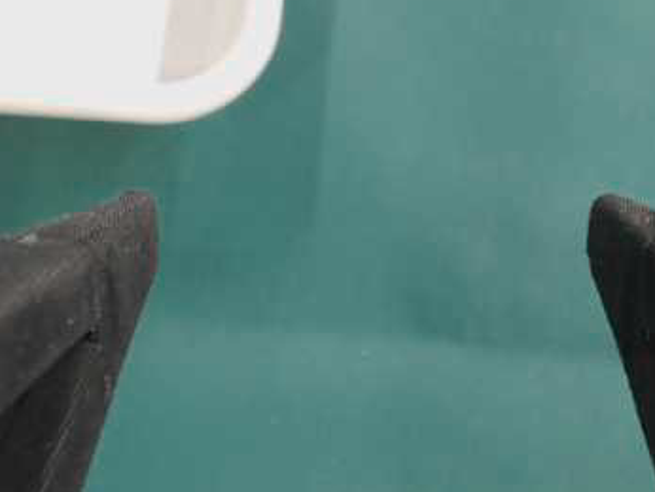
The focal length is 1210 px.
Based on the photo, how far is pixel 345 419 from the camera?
0.335 meters

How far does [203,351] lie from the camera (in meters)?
0.342

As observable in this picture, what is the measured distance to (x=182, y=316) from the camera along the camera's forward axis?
34.5 cm

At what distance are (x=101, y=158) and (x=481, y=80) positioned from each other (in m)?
0.118

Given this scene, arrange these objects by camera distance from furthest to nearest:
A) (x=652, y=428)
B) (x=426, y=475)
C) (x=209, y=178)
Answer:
(x=209, y=178), (x=426, y=475), (x=652, y=428)

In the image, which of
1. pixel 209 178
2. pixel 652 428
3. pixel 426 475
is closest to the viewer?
pixel 652 428

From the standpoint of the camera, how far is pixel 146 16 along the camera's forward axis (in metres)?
0.375

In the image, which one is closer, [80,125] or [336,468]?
[336,468]

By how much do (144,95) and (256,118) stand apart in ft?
0.165

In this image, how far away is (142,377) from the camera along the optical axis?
0.340 metres

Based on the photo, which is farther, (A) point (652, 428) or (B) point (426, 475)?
(B) point (426, 475)

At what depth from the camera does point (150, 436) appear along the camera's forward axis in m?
0.335

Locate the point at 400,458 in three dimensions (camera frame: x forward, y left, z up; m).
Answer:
(0.331, -0.020, -0.058)

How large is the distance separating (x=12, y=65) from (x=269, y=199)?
9.2 cm

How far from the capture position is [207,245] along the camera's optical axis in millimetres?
352

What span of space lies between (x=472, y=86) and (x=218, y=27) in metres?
0.080

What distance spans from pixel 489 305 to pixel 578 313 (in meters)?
0.025

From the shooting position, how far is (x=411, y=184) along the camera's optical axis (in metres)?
0.356

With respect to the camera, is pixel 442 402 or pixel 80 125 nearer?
pixel 442 402

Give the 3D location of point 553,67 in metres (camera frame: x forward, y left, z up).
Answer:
(0.368, -0.070, 0.055)

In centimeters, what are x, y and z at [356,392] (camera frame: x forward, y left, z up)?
(33.7, -0.8, -4.1)

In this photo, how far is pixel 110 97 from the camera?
32.1 centimetres

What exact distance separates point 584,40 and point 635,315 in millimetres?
239
